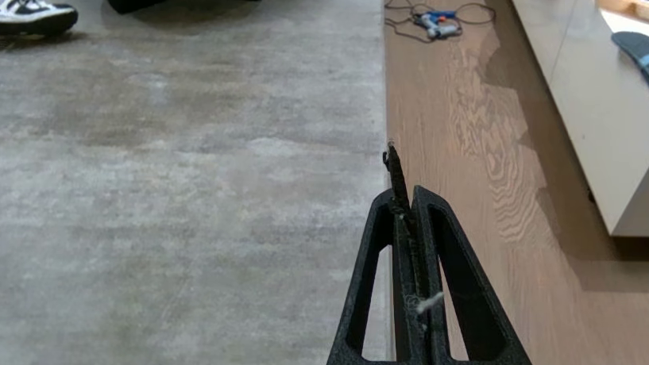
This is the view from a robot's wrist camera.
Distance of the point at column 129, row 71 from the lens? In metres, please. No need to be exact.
1.74 m, roughly.
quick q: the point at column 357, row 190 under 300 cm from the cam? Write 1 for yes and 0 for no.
1
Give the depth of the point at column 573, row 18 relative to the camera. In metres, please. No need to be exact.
1.30 m or so.
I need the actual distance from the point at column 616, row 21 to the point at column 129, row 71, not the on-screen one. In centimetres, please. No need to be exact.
Straight line: 142 cm.
